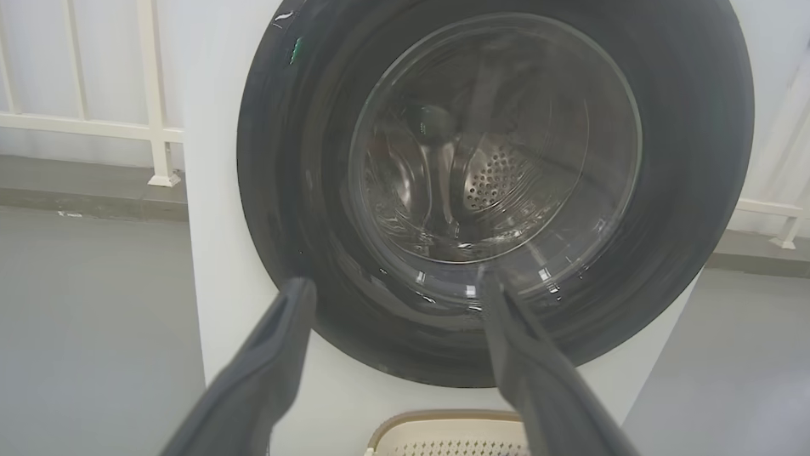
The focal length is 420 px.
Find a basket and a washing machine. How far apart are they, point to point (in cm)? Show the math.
Basket: pixel (433, 448), depth ≈ 54.3 cm
Washing machine: pixel (482, 85), depth ≈ 39.7 cm
Difference in the image plane ≈ 43.1 cm
Depth difference = 54.3 − 39.7 = 14.6 cm
Distance = √(difference in the image plane² + depth difference²) = √(43.1² + 14.6²) = 45.5 cm
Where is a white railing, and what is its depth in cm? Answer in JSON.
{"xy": [161, 136], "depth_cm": 107.2}
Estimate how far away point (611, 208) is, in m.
0.44
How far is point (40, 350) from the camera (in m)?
0.69
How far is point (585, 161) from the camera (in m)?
0.44
